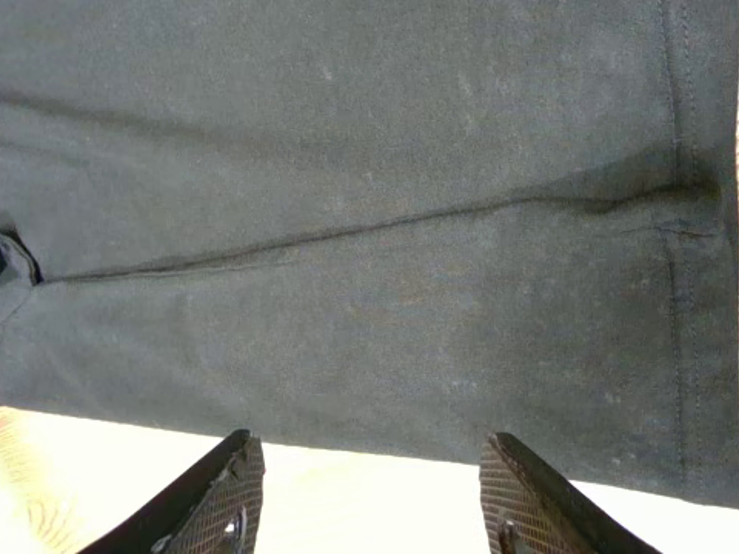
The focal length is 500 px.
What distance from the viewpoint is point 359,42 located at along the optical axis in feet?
0.65

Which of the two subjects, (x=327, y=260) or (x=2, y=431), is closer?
(x=327, y=260)

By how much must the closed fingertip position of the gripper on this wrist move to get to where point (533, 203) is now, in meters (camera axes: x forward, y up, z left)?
(0.095, 0.062, -0.063)

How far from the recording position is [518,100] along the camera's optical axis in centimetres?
18.1

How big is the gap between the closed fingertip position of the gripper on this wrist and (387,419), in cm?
16.5

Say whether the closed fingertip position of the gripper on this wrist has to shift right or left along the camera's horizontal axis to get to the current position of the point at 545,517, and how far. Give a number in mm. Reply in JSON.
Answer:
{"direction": "right", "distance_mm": 22}

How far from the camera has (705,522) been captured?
0.666 feet

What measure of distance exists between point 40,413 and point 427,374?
0.34m

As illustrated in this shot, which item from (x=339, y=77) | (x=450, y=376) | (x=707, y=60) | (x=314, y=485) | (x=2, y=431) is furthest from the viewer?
(x=2, y=431)

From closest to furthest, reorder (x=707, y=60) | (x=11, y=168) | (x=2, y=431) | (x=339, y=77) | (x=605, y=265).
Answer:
(x=707, y=60) → (x=605, y=265) → (x=339, y=77) → (x=11, y=168) → (x=2, y=431)

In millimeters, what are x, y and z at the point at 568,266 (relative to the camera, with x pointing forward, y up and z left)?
(192, 4, -77)

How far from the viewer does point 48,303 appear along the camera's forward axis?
345mm

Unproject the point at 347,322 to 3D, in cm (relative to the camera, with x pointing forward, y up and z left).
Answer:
(24.6, -2.2, 1.1)

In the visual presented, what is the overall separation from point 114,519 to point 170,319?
23.4cm

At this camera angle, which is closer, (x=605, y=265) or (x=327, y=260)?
(x=605, y=265)

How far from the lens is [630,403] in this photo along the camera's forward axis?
19.9cm

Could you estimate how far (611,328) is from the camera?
0.19 metres

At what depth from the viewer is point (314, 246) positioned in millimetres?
240

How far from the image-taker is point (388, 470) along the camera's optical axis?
26.8cm

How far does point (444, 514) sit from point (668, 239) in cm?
17.6

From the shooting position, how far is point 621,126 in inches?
6.66

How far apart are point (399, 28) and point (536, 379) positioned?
153 mm

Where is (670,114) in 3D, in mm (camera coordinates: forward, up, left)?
(162, 53, -99)

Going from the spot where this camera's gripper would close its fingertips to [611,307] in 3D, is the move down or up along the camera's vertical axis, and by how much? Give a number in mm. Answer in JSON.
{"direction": "up", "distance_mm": 23}

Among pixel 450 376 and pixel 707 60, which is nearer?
pixel 707 60

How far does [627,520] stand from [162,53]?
0.30m

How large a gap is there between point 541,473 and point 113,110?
0.28 meters
